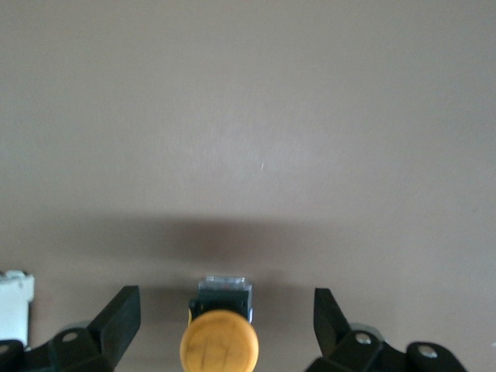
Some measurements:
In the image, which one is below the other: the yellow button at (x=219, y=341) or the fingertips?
The yellow button at (x=219, y=341).
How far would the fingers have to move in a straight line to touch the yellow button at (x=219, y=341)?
1 in.
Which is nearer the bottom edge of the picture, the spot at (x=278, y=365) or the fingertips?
The spot at (x=278, y=365).
